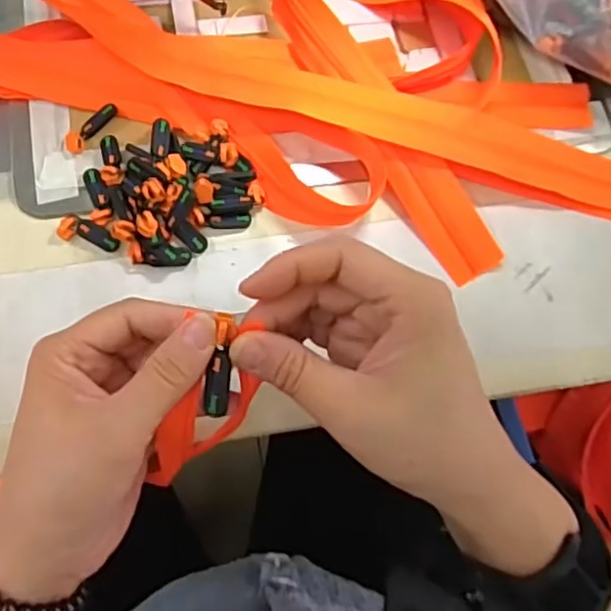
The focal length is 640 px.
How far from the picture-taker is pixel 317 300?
0.290 metres

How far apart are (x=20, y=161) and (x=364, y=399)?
9.44 inches

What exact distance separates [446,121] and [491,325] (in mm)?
118

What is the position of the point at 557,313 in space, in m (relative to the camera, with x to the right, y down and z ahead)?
(0.137, -0.002, 0.401)

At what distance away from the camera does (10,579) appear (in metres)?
0.247

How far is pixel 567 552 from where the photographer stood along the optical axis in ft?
0.983

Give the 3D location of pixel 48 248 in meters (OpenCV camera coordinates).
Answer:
(-0.149, -0.035, 0.345)

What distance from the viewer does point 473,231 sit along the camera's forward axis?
0.392 metres

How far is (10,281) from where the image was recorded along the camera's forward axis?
33.7cm

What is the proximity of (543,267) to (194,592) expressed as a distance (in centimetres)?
32.8

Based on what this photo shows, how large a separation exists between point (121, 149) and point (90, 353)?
14.4 cm

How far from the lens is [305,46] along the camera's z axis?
0.378 m

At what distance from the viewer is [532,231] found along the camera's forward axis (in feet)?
1.324

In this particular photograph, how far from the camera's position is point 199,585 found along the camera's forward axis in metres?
0.501

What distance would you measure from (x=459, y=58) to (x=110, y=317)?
272mm

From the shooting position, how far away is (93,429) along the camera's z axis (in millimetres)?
240

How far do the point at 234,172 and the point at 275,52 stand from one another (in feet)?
0.289

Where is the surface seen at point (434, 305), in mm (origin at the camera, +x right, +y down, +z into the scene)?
(48, -4, 273)
